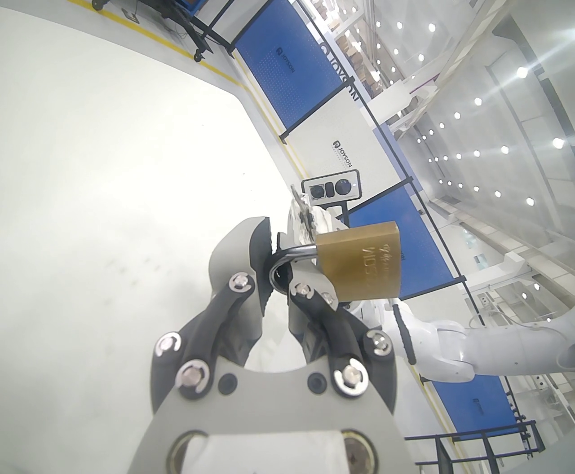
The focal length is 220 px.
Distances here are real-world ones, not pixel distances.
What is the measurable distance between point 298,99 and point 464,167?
4.979 m

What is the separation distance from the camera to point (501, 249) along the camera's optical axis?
176.00 inches

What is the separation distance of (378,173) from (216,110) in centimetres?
249.4

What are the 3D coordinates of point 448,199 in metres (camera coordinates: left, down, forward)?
(-4.534, -0.984, 5.580)

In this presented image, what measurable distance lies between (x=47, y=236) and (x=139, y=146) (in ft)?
0.581

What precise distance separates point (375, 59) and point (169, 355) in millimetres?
6100

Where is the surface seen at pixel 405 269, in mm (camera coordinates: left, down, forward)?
(-1638, 431, 2742)

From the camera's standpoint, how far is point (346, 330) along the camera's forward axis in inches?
2.94

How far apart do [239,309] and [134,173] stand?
280mm

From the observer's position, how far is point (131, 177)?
267 mm

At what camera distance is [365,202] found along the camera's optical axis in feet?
8.930

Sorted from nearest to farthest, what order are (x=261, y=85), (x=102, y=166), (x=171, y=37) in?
1. (x=102, y=166)
2. (x=171, y=37)
3. (x=261, y=85)

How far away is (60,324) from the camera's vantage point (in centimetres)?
16.2

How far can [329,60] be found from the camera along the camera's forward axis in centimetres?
240.3

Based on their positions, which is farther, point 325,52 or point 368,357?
point 325,52

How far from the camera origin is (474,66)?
3679 mm

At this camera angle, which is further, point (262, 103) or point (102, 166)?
point (262, 103)

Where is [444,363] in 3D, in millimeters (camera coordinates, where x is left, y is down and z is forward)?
(-317, 243, 390)

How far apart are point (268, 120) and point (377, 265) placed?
3224mm

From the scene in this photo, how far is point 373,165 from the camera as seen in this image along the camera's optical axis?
8.420 feet

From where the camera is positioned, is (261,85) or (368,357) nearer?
(368,357)

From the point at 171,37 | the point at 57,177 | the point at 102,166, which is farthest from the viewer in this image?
the point at 171,37

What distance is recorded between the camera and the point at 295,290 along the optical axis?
9.4cm
